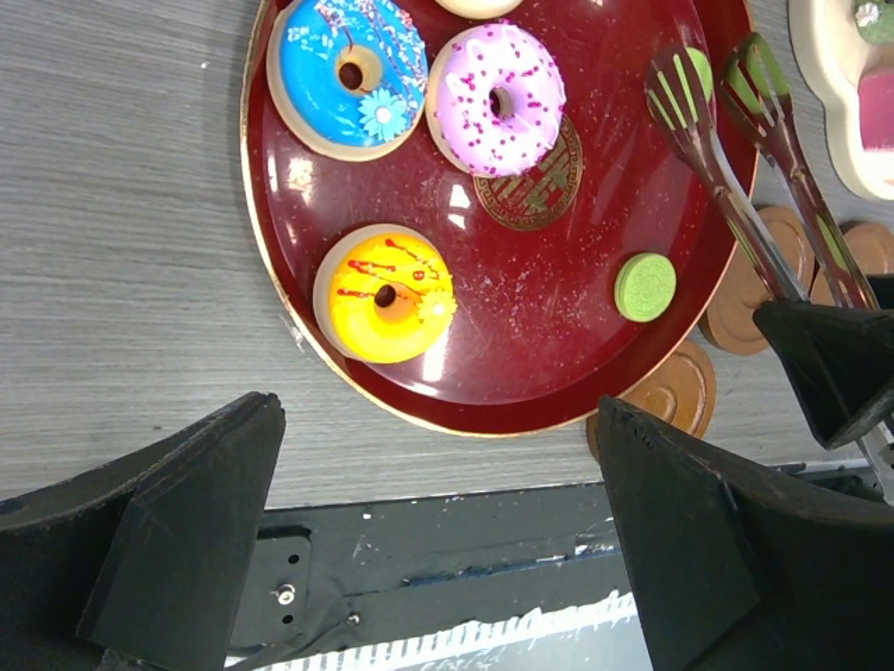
The green macaron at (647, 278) or the blue donut at (324, 31): which is closer to the fingertips of the gripper?
1. the green macaron
2. the blue donut
2. the blue donut

which is further from the gripper's fingertips, the gold emblem or the yellow donut at (383, 285)? choose one.
1. the yellow donut
2. the gold emblem
2. the gold emblem

